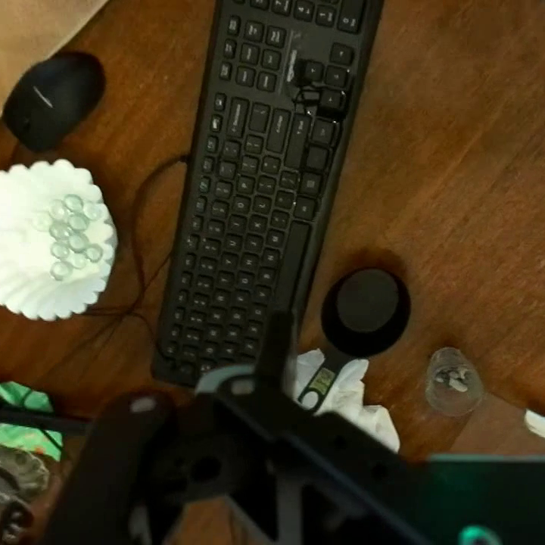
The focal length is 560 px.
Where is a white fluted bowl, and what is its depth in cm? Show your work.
Position in the image: (20, 242)
Opposite edges: (30, 166), (52, 320)
Span in the image = sqrt((52 - 30)**2 + (320 - 166)**2) = 156 px
Actual span ~ 14.9 cm
Depth = focal length * actual span / span in the image = 560 * 14.9 / 156 = 53.5 cm
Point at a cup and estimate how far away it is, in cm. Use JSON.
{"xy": [454, 382], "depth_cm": 52.3}
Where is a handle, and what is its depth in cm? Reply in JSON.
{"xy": [322, 383], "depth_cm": 53.4}
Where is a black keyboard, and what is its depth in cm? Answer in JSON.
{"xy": [258, 182], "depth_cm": 50.8}
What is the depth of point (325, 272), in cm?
54.5
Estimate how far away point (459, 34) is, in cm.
47.8
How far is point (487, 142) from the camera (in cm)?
49.9
